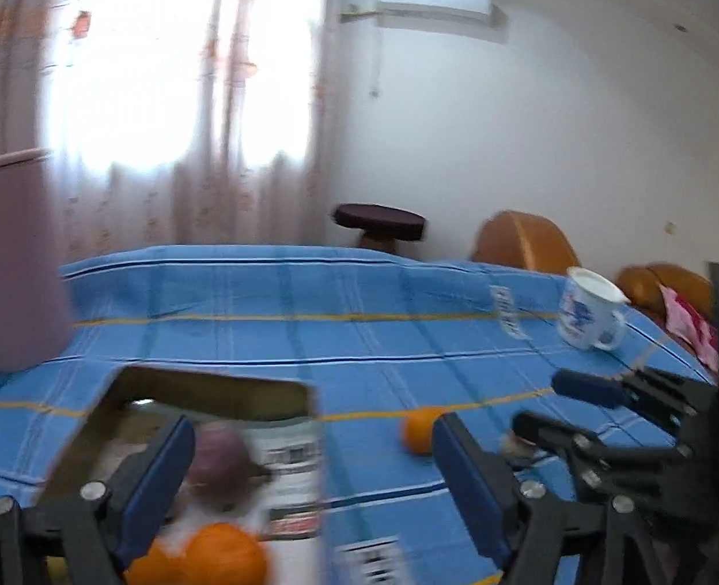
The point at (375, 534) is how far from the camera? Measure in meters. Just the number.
0.17
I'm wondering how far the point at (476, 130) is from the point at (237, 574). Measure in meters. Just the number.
2.66
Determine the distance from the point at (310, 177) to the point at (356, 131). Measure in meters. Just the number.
0.56
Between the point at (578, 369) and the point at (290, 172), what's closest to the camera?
point at (578, 369)
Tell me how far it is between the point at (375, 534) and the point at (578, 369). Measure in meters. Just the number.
0.36
